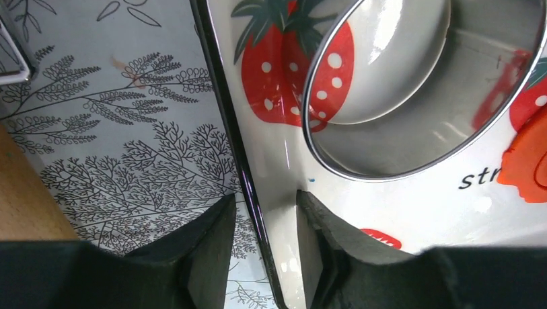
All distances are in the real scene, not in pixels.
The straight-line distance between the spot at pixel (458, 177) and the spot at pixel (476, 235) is 75mm.
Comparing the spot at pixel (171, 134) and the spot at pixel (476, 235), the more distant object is the spot at pixel (476, 235).
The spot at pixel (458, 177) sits 165mm from the camera.
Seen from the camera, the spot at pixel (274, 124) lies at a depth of 123mm.
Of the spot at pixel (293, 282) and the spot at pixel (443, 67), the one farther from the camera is the spot at pixel (293, 282).
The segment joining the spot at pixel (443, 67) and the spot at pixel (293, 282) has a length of 162mm.
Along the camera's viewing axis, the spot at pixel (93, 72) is 100mm out.
